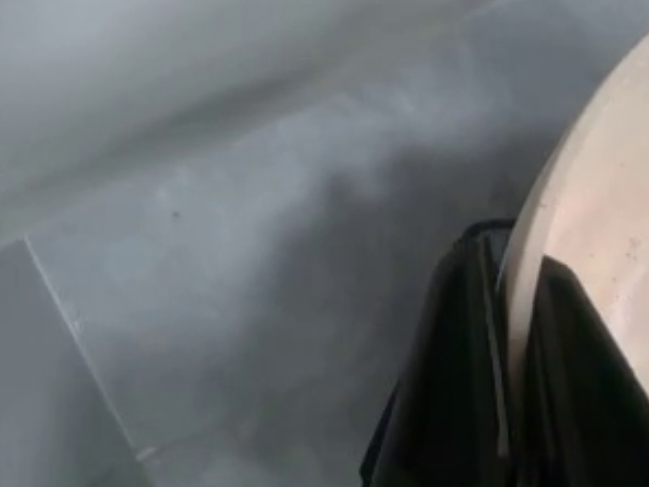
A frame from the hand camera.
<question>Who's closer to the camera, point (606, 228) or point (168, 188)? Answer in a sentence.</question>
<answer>The nearer one is point (606, 228).</answer>
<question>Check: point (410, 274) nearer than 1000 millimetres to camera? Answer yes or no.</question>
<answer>yes</answer>
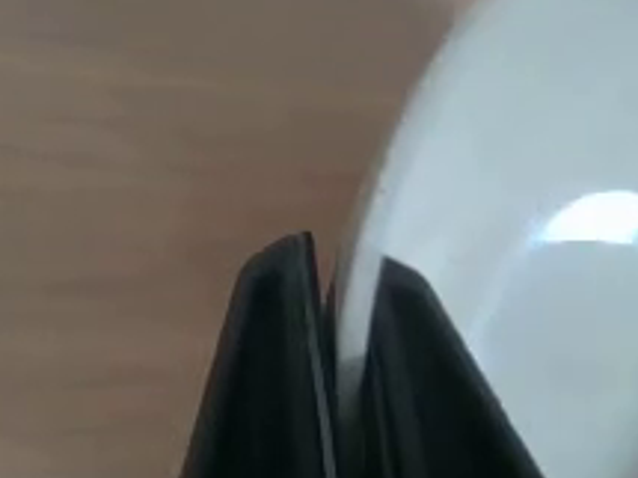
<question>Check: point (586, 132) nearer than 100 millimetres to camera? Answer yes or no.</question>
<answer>no</answer>
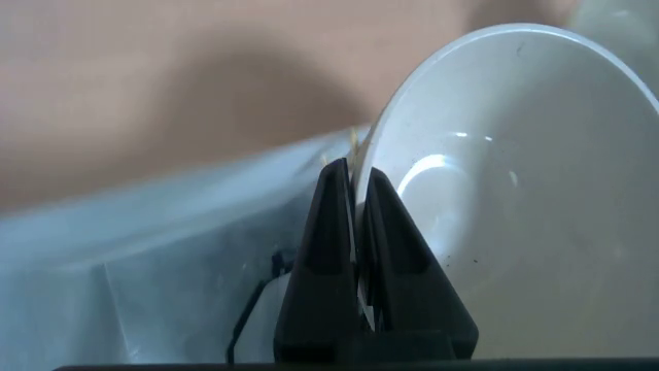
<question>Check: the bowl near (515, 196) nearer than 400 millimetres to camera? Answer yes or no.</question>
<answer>yes</answer>
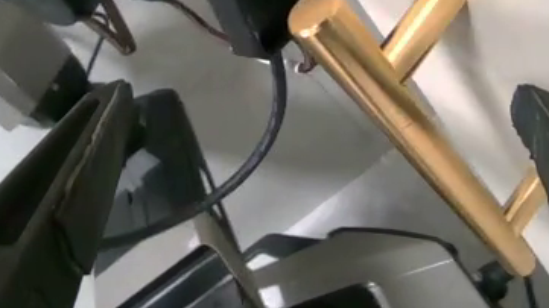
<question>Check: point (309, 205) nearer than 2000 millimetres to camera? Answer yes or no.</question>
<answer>yes</answer>
